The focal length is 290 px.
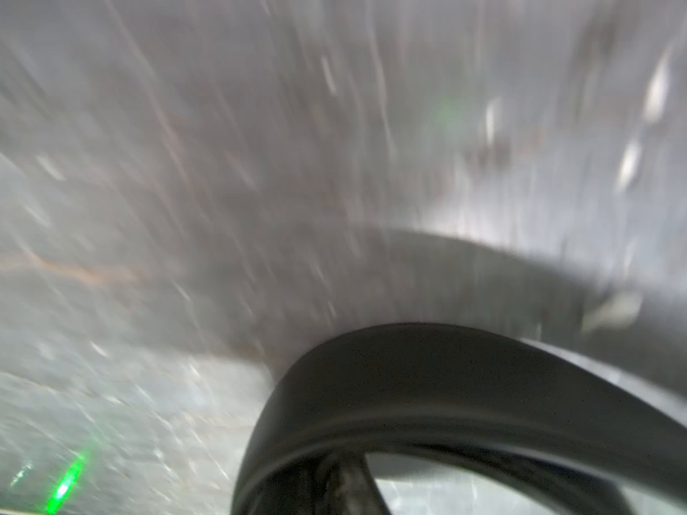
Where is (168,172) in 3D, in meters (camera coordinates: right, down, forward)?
(-0.041, -0.019, 0.064)

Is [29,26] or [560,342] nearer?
[29,26]

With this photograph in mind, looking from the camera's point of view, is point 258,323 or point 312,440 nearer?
point 312,440

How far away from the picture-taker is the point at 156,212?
6.9 cm

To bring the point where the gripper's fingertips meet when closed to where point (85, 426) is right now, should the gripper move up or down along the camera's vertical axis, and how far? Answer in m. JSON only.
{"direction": "down", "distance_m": 0.019}

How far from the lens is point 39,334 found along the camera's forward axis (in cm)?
9.0

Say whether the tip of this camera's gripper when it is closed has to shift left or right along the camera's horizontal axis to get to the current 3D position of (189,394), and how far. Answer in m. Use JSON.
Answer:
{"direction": "left", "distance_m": 0.049}

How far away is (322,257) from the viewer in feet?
0.244

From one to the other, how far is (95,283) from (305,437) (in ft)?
0.239

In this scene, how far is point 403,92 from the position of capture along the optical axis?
0.057 m

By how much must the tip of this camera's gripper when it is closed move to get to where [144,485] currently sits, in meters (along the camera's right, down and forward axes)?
(-0.091, 0.057, 0.041)

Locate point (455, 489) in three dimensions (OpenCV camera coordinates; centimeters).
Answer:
(4.5, 9.0, 12.6)

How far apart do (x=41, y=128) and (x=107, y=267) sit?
3.5cm

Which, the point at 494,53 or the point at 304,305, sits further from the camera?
the point at 304,305

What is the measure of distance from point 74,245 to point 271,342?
60 millimetres

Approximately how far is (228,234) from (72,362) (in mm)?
82

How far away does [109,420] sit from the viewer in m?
0.112

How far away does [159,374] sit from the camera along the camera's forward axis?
0.098 m

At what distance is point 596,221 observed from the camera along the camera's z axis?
70 millimetres

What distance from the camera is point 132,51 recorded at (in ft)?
0.172

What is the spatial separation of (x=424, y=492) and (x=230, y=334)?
4.19 inches

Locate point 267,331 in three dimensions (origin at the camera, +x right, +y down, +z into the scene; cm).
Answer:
(-2.3, 2.1, 8.7)

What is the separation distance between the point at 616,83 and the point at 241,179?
0.075 meters

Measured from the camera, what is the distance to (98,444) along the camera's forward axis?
0.121 m

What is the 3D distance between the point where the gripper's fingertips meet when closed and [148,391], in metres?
0.065
